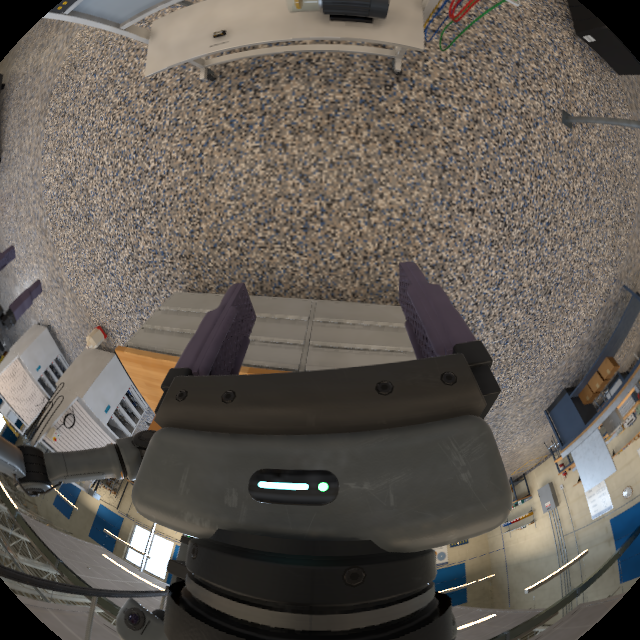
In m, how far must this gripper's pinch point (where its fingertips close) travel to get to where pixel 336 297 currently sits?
1.848

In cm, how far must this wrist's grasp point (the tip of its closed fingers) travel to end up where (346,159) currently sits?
160.7

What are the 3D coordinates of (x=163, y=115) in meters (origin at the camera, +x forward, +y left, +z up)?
(1.148, 1.188, 1.553)

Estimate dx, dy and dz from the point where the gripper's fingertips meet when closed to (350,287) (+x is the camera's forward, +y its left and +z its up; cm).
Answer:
(177.3, -23.8, 23.7)

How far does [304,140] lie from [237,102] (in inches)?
22.49

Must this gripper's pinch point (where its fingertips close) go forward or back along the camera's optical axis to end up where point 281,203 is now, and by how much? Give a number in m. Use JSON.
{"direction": "forward", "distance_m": 1.430}

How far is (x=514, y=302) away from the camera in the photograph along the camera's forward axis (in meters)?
1.838

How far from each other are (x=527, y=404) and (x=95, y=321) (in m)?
6.497

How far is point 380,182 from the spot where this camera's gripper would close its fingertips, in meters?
1.625

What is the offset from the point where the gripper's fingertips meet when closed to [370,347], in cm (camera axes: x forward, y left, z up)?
(127.8, -29.5, -18.0)

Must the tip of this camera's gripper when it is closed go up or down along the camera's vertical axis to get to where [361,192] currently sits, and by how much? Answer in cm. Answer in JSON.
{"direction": "up", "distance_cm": 83.9}

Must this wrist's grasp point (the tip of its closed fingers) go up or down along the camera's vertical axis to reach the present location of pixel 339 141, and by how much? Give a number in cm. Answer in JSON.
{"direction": "up", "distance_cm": 113.3}

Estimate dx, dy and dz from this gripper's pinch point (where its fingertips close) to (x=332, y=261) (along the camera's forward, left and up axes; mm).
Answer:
(1660, -92, 419)

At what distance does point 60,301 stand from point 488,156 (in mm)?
5401

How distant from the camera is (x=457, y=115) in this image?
107.4 cm

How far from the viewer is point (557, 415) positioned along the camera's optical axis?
8.382ft

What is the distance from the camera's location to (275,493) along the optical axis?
0.041 meters

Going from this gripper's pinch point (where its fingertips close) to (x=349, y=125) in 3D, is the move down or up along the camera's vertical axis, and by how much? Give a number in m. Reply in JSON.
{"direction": "up", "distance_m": 1.226}

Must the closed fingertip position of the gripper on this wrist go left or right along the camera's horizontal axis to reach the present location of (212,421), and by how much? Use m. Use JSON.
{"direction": "left", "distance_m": 0.031}

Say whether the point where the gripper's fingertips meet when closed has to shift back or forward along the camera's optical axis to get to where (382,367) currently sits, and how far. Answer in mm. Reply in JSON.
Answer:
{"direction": "back", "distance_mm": 87}
